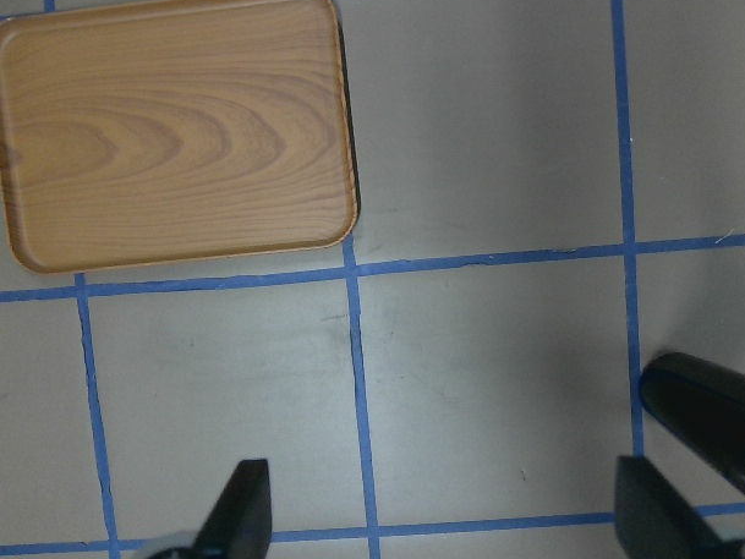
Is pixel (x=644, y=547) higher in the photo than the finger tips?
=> no
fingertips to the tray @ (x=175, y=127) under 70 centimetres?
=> yes
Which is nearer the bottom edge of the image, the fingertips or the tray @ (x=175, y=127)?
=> the fingertips
